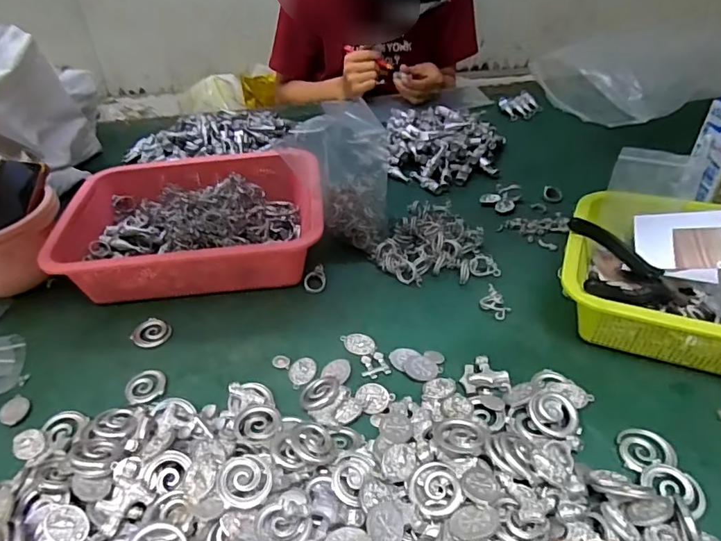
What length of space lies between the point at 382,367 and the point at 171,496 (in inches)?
8.33

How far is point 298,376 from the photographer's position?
46.5 cm

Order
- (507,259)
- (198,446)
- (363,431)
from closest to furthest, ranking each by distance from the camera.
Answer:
1. (198,446)
2. (363,431)
3. (507,259)

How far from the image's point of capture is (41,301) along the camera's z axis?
1.816 ft

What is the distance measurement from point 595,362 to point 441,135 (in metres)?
0.430

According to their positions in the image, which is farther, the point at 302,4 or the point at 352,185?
the point at 302,4

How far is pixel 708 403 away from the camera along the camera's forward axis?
1.427ft

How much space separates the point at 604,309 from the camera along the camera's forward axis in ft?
1.429

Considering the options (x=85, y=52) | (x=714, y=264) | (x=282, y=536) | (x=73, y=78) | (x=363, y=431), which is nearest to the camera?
(x=282, y=536)

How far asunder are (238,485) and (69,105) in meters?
0.675

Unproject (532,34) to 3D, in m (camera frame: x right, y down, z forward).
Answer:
(0.615, -0.851, 1.882)

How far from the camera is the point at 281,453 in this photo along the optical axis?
0.378m

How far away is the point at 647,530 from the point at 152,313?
0.476 meters

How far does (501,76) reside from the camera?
195.0 centimetres

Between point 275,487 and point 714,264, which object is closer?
point 275,487

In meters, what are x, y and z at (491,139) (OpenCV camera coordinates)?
(0.196, -0.197, 0.782)

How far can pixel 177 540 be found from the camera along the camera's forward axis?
0.321 metres

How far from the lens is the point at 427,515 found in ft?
1.136

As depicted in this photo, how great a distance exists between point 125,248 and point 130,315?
87 millimetres

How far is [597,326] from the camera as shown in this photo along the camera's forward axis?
0.468m

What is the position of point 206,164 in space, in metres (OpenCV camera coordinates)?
(-0.242, -0.166, 0.767)

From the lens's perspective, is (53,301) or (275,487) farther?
(53,301)

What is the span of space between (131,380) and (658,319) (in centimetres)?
46.8
